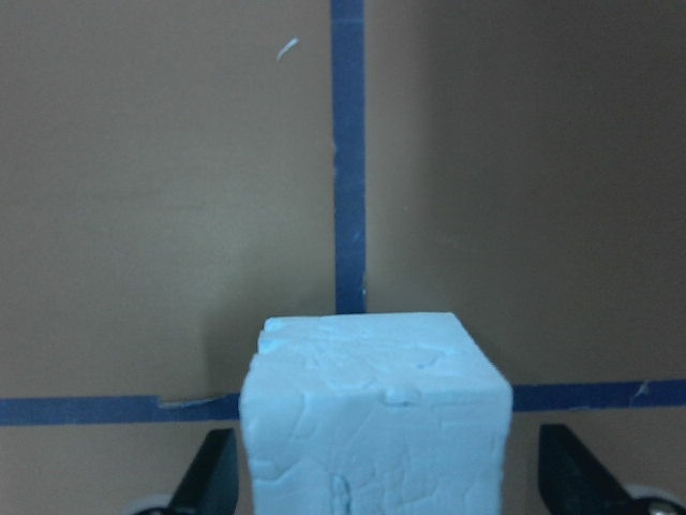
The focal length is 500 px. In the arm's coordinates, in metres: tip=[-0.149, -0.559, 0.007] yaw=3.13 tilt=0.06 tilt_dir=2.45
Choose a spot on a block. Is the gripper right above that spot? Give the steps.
Block: at (375, 413)
Spot straight below the gripper: (380, 419)
Offset right in the image ≈ -0.007 m
Offset up in the image ≈ 0.032 m
Image right, in the arm's axes = (cos(yaw), sin(yaw)) = (cos(3.13), sin(3.13)) = (-1.000, 0.012)
Image up, in the arm's axes = (-sin(yaw), cos(yaw)) = (-0.012, -1.000)
Move = offset right × image right + offset up × image up = -0.007 × (-1.000, 0.012) + 0.032 × (-0.012, -1.000) = (0.007, -0.032) m
New position = tip + move = (-0.149, -0.559) + (0.007, -0.032) = (-0.142, -0.591) m
Distance to move = √(0.007² + (-0.032)²) = 0.033 m
Lined up (within 0.02 m)? 0.033 ≥ 0.02, so no
